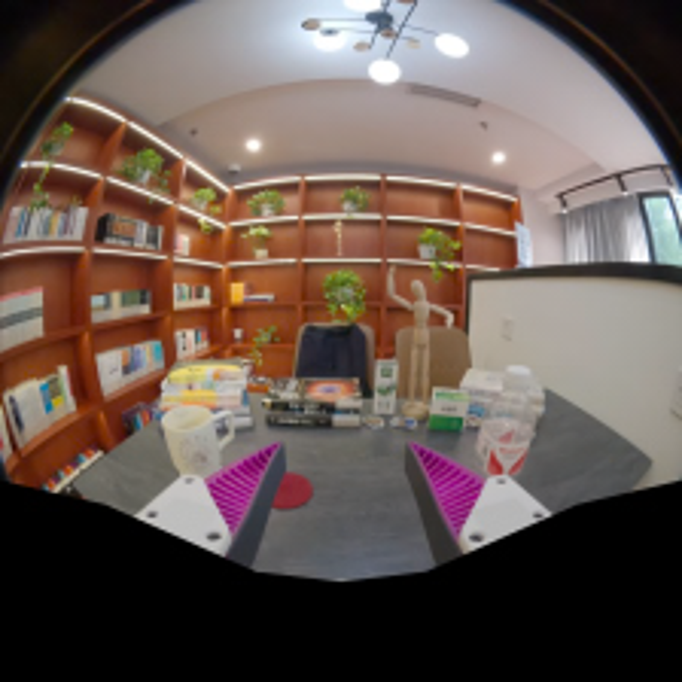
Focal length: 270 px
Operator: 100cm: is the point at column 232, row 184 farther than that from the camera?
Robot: Yep
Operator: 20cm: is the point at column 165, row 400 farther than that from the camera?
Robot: Yep
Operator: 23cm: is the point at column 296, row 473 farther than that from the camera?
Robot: Yep
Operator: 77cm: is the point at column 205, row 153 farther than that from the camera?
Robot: Yep
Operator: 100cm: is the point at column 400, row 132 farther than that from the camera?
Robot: Yep
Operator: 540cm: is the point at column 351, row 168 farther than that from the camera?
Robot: Nope
